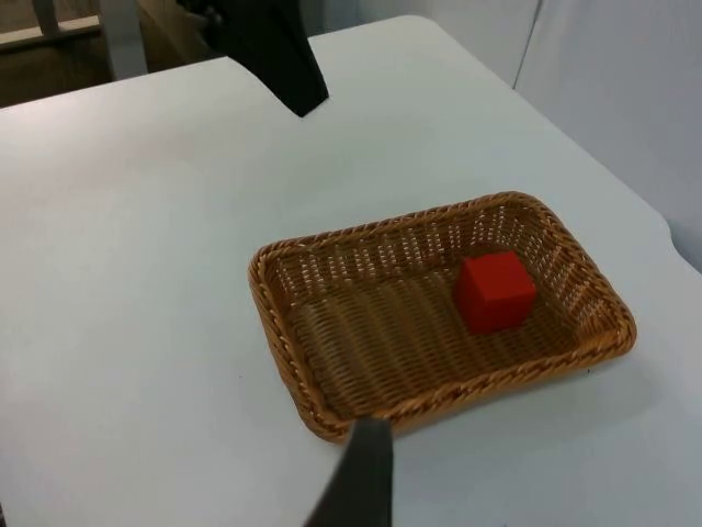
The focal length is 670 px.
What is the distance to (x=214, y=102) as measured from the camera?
2.656ft

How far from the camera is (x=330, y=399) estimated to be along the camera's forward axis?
0.551 m

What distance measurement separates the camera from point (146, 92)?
2.651 feet

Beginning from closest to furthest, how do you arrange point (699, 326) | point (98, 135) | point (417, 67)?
point (699, 326) < point (98, 135) < point (417, 67)

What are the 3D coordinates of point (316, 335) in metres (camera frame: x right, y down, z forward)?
(-0.029, 0.047, 0.588)

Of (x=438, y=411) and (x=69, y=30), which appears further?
(x=69, y=30)

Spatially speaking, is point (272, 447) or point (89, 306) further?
point (89, 306)

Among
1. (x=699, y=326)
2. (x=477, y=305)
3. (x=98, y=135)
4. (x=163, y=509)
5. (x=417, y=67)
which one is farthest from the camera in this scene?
(x=417, y=67)

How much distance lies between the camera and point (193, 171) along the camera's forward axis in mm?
726

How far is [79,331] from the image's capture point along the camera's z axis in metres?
0.584

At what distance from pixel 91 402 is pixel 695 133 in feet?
2.035

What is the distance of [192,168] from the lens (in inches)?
28.75

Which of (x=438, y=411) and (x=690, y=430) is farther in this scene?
(x=690, y=430)

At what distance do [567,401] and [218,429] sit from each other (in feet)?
0.976

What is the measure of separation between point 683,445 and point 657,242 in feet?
0.798

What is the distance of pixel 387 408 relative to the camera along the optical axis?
1.640ft

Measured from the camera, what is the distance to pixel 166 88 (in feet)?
2.684

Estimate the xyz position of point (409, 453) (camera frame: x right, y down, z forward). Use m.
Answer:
(0.048, 0.138, 0.538)

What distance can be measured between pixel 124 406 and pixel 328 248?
0.214 metres

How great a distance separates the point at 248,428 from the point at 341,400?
0.078 metres

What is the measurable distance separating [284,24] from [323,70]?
556mm

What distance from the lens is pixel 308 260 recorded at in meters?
0.591

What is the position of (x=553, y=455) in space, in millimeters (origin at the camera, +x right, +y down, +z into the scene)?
(166, 141, 550)
